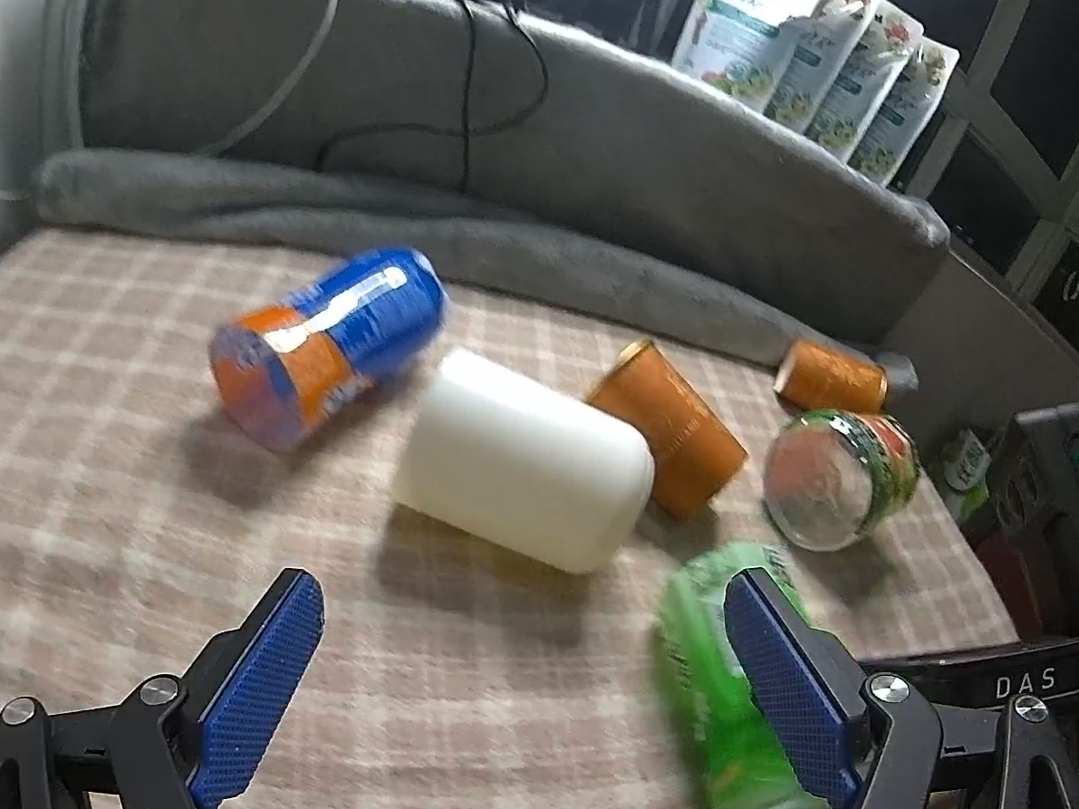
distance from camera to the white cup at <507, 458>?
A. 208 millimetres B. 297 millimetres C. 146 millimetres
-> A.
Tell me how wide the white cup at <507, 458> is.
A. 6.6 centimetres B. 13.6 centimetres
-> A.
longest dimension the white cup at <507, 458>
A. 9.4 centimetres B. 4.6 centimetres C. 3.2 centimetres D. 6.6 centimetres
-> A.
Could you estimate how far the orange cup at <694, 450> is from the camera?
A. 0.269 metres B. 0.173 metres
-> A.
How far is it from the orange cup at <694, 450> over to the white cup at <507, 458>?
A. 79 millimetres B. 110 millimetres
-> B.
